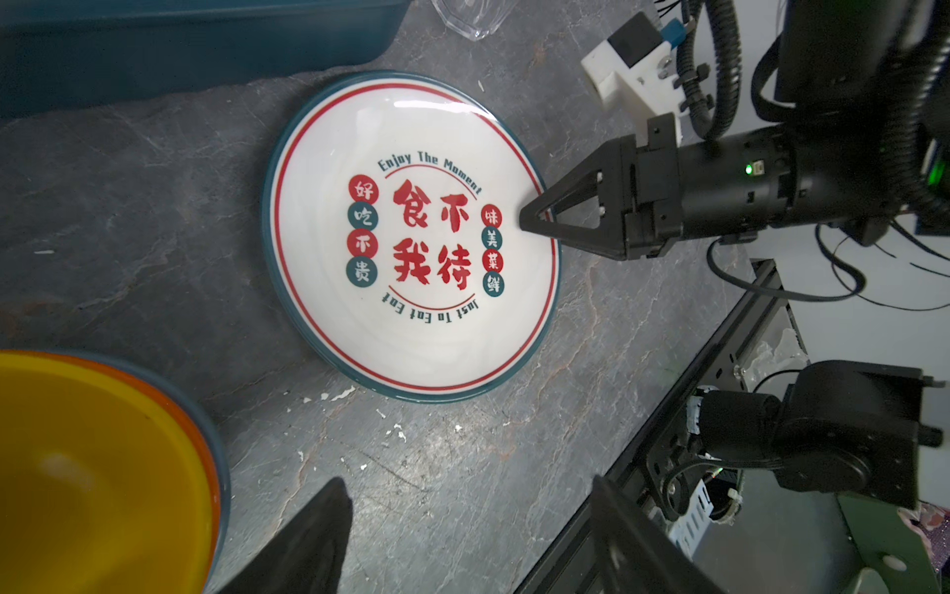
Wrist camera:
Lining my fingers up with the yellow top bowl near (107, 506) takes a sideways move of 13.7 cm left.
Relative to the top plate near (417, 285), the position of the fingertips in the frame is lower.
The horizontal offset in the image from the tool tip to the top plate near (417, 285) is 3.3 cm left.
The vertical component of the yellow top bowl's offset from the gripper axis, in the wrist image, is 3.3 cm down.
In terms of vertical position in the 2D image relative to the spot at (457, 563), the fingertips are further up.
